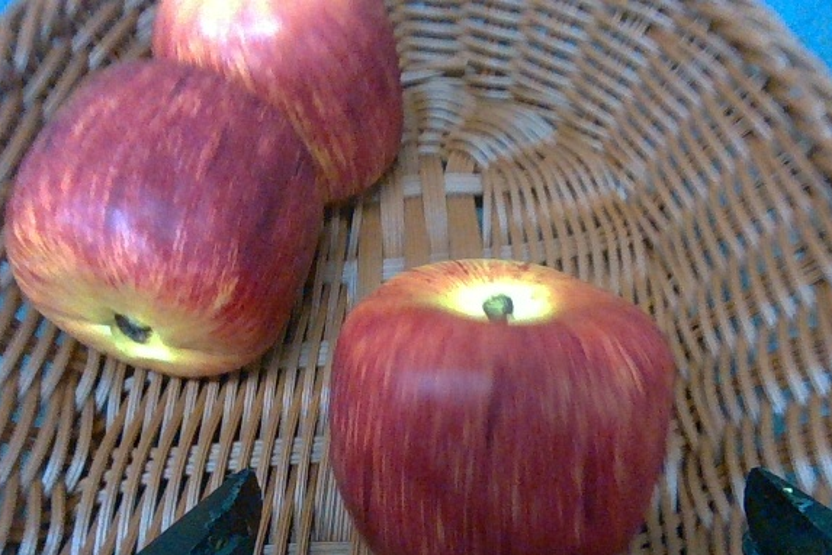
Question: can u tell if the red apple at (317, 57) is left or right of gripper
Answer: left

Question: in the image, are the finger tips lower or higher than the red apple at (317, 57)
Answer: lower

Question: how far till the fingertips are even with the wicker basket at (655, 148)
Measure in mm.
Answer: 123 mm

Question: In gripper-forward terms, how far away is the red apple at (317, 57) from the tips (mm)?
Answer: 88 mm

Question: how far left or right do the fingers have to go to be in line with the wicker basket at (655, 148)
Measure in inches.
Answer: 2.5 in to the right

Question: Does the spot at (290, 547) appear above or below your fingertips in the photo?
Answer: below

